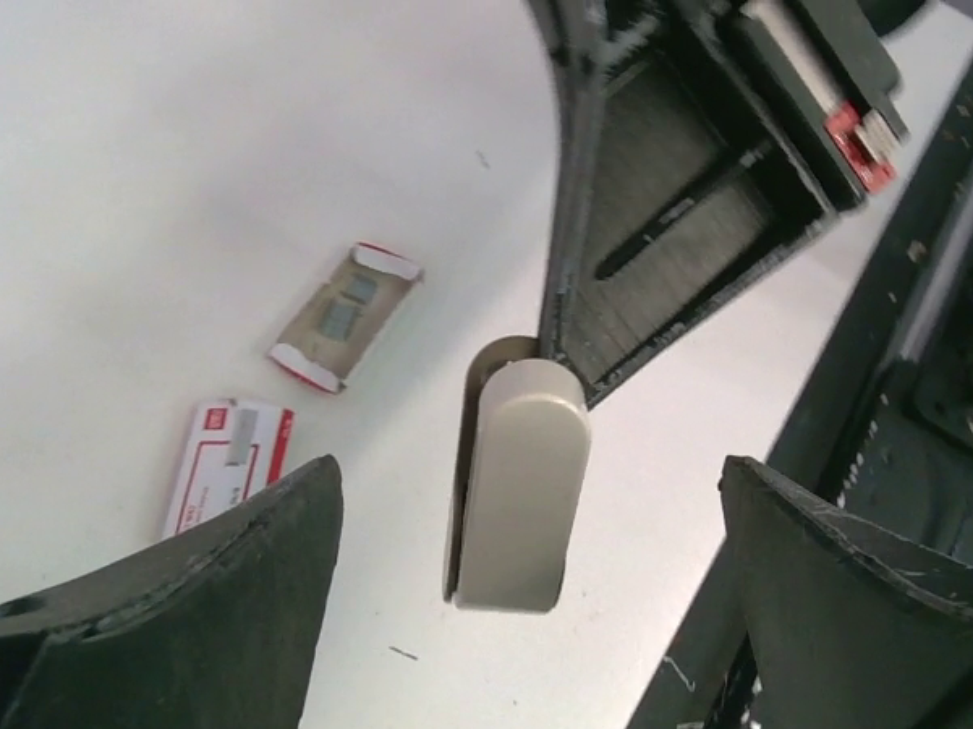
(1) From the fingertips, how far forward (along the gripper axis) is the red-and-white box seen at <238, 430> in centimetres?
Solution: ~9.7 centimeters
(2) How much left-right adjustment before the fingers are lined up with the red-and-white box seen at <238, 430> in centimetres?
Solution: left: 12.8 centimeters
